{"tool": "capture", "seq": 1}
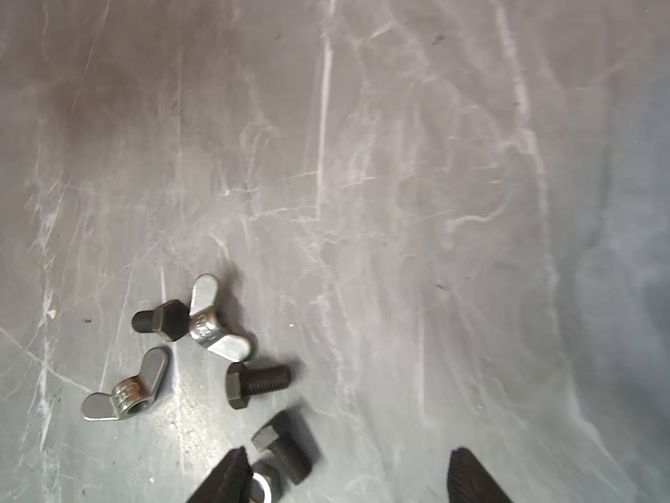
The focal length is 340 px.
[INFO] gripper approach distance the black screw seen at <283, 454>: 5.8 centimetres
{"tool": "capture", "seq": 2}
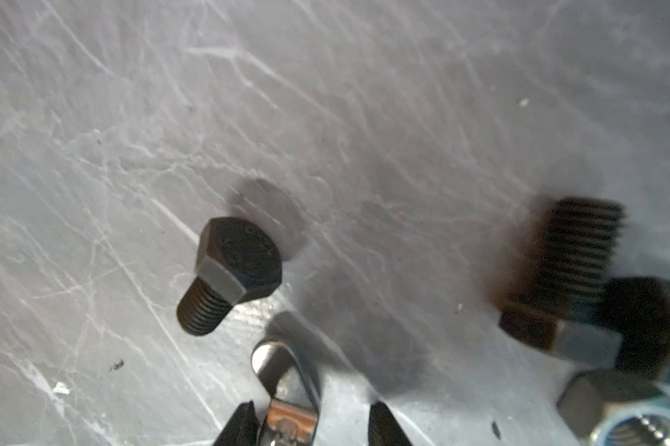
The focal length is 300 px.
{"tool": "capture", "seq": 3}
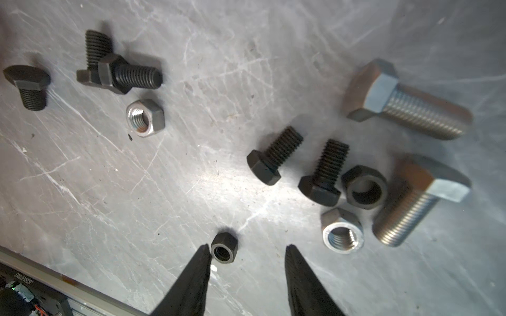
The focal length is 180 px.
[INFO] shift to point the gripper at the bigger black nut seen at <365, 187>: Right: 7.5 centimetres and up: 2.1 centimetres
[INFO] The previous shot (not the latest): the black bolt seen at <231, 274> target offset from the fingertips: Left: 1.8 centimetres, up: 5.0 centimetres and back: 0.0 centimetres
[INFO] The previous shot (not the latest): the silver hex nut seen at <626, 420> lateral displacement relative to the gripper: Right: 8.4 centimetres
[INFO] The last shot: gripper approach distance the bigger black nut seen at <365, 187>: 2.7 centimetres
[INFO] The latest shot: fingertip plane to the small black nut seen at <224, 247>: 3.4 centimetres
